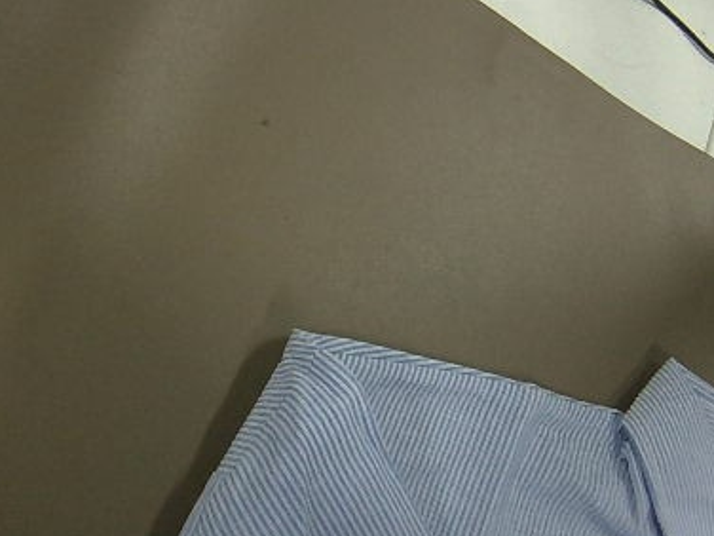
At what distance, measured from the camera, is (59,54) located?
31.6 cm

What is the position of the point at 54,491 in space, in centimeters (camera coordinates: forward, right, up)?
(28.5, -9.9, -7.3)

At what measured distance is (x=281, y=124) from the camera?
353 millimetres

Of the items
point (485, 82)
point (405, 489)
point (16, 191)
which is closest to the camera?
point (16, 191)

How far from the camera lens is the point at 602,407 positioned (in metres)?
0.394

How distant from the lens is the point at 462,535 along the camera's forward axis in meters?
0.348

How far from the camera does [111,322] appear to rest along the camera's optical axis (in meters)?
0.305

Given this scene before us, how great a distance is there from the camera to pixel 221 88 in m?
0.344

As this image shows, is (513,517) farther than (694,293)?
No

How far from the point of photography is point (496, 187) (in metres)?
0.394

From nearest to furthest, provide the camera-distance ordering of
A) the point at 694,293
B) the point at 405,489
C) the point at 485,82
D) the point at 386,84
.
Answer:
the point at 405,489
the point at 386,84
the point at 485,82
the point at 694,293

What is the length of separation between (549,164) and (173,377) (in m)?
0.201

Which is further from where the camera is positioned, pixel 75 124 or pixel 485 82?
pixel 485 82

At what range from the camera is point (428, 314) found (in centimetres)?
36.4

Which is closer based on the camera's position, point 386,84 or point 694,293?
point 386,84

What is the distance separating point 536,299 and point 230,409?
5.78 inches

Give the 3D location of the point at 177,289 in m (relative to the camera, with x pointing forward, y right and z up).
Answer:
(0.318, -0.065, -0.008)

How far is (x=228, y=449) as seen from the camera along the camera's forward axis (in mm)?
315

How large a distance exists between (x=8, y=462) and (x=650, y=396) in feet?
0.874

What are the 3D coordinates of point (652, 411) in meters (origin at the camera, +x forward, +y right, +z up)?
(0.395, 0.125, -0.061)

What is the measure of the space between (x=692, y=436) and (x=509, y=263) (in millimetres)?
108

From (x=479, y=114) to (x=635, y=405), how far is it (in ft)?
0.466

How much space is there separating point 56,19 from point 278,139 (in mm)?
97
